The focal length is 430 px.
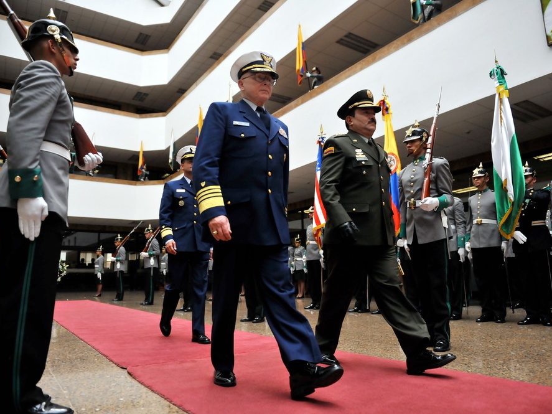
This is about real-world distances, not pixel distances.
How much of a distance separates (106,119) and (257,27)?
8026 mm

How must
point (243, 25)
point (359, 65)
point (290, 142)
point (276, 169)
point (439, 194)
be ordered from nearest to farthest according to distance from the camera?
point (276, 169) → point (439, 194) → point (359, 65) → point (290, 142) → point (243, 25)

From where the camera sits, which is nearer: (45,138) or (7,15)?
(45,138)

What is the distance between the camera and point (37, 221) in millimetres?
1593

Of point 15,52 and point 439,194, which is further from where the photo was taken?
point 15,52

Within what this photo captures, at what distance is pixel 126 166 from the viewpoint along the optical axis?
1957 centimetres

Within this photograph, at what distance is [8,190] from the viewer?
5.34 ft

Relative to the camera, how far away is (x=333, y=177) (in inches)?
101

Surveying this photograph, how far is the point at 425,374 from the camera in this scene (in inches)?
90.1

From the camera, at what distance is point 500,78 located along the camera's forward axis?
463 cm

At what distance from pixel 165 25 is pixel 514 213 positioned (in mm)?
16876

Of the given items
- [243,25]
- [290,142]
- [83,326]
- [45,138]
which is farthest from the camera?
[243,25]

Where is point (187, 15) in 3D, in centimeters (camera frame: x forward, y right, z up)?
(1728, -355, 766)

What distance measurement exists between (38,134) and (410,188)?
2.67 m

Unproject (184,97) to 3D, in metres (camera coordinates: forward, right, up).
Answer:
(16.24, -3.43, 4.11)

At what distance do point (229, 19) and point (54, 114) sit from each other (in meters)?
13.5

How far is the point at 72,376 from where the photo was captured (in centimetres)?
235

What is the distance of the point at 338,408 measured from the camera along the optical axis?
5.59ft

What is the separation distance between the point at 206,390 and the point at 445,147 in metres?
7.70

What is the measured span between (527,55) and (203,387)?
572cm

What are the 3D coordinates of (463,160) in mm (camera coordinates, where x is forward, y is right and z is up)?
(9127, 4015, 1000)

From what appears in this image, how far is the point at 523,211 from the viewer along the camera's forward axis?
207 inches

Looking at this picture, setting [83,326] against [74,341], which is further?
[83,326]
